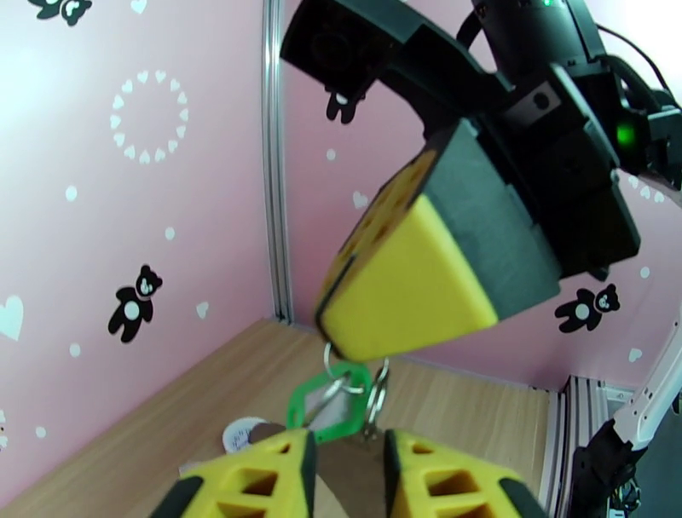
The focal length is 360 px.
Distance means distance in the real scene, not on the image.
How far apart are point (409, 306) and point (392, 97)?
66.6cm

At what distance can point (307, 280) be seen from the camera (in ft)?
2.96

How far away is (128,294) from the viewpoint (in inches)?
21.32

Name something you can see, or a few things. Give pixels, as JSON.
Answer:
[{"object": "green key", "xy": [328, 407]}]

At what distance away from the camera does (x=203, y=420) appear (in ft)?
1.80

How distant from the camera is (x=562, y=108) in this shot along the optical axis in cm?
8.7

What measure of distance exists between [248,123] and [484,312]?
2.587 ft

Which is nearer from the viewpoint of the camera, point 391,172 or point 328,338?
point 328,338

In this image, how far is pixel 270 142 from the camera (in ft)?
2.60

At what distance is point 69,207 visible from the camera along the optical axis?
414 mm

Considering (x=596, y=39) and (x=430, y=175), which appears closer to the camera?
(x=430, y=175)

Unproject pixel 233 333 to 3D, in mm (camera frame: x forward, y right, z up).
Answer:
(809, -276, -159)

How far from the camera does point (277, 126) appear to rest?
2.558ft

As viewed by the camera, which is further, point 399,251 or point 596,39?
point 596,39

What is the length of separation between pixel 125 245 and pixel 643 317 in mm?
987

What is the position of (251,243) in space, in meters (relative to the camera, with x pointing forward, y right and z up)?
(0.823, -0.232, 0.055)

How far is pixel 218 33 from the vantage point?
588 mm

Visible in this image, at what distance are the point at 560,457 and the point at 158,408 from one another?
72.2 centimetres
